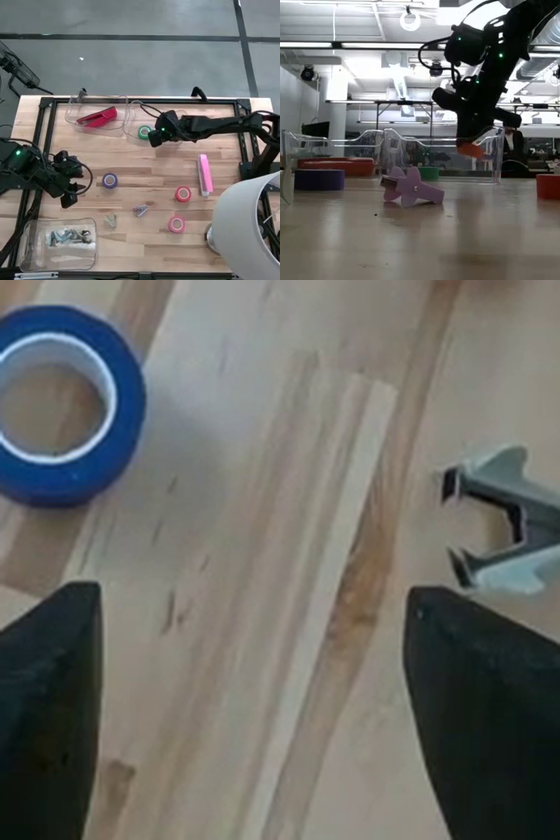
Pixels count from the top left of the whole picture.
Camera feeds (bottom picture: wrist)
How far off is the blue tape roll at (x=49, y=404) from whoever took this picture in centimeters?
The range from the camera to the blue tape roll at (x=49, y=404) is 29.9cm.

What's the distance to point (x=474, y=312) from the camera position in centimeters?
In camera coordinates, point (x=474, y=312) has a depth of 33.7cm.

Depth reading at point (x=167, y=737) in centimeters?
The estimated depth of point (x=167, y=737) from the camera is 29.4cm.

Estimate the real-world distance between point (x=232, y=649) and the blue tape roll at (x=49, y=404). I need it in centimeters.
The 3D distance between point (x=232, y=649) and the blue tape roll at (x=49, y=404) comes to 10.2cm.

I need the actual distance from point (x=474, y=312) to point (x=280, y=382), not the on-screen one. I need it in centimeters.
Measured point to point, point (x=474, y=312) and point (x=280, y=382) are 7.9cm apart.

Quick one: depth of point (x=252, y=720) in centimeters?
The camera is separated from point (x=252, y=720) by 30.1cm.

What is the depth value of point (x=280, y=382) in centimeters?
Point (x=280, y=382) lies at roughly 31.8cm from the camera.

Estimate the distance from the camera to point (x=347, y=649). I need it in centimeters.
Point (x=347, y=649) lies at roughly 31.0cm from the camera.

